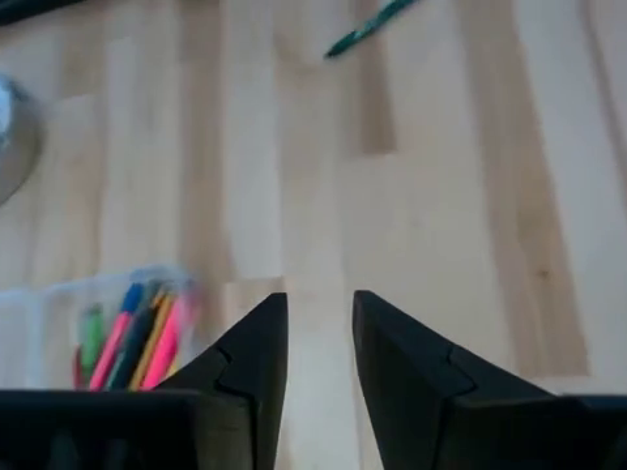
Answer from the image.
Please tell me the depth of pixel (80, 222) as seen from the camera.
0.345 meters
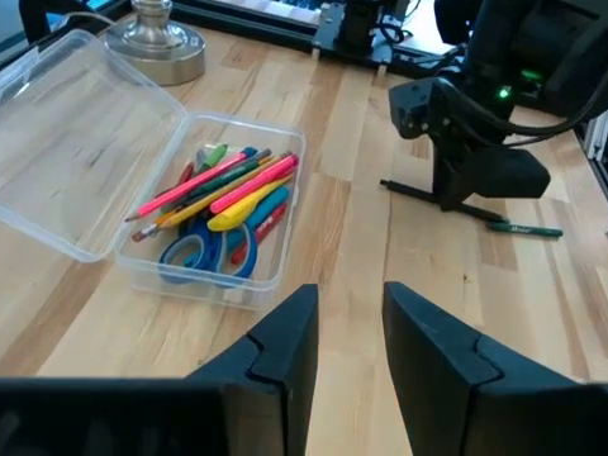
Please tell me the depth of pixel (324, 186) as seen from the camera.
0.439 meters
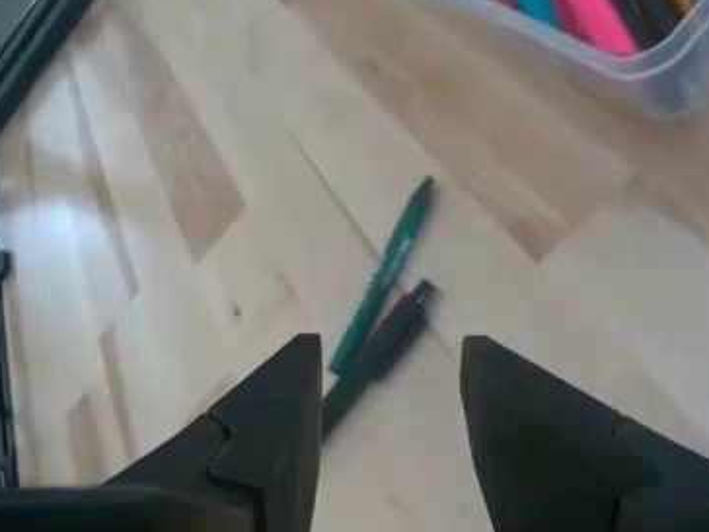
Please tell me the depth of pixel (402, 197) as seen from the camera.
0.273 meters
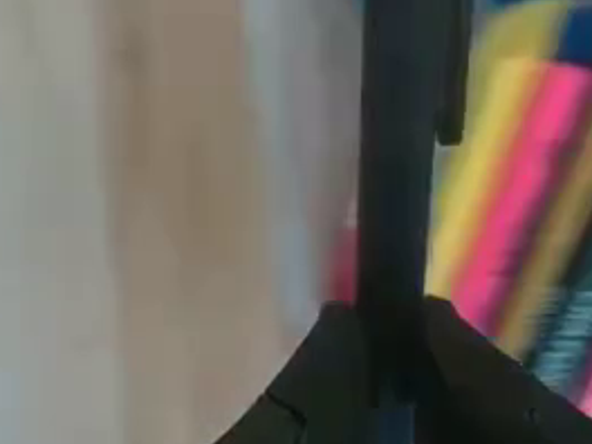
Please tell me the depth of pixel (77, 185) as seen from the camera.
0.196 meters
